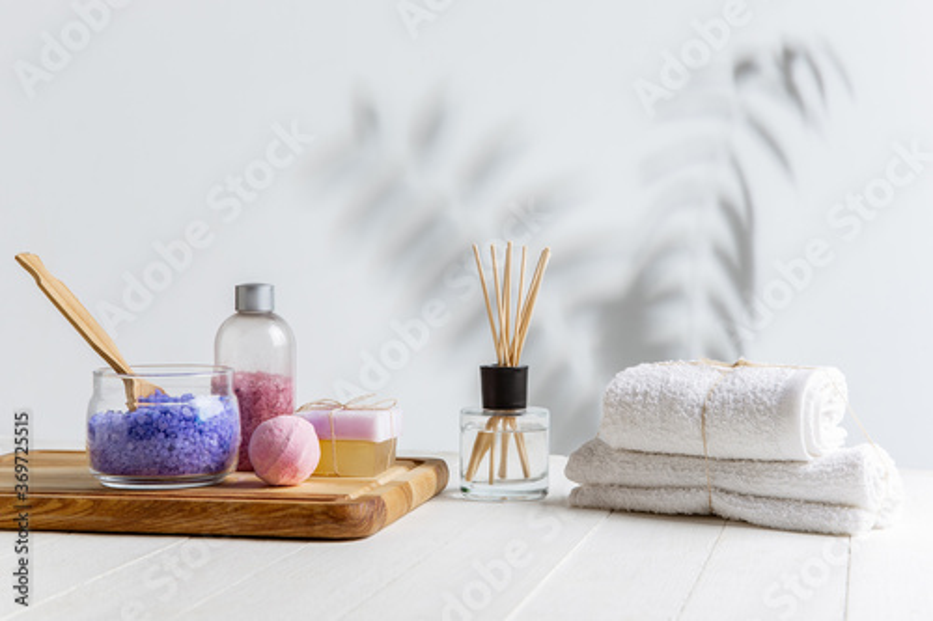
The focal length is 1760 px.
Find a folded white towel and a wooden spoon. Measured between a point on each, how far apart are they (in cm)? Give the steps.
Folded white towel: at (749, 478), depth ≈ 129.1 cm
Wooden spoon: at (86, 327), depth ≈ 134.3 cm
Gap across the image ≈ 50.9 cm
Depth gap = 134.3 − 129.1 = 5.2 cm
Total distance = √(gap across the image² + depth gap²) = √(50.9² + 5.2²) = 51.2 cm
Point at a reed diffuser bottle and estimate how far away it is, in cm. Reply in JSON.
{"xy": [506, 400], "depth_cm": 138.0}
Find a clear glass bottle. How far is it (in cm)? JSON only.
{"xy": [258, 360], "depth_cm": 143.0}
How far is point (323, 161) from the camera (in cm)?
184.8
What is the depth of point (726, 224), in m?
1.74
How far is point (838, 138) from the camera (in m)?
1.71
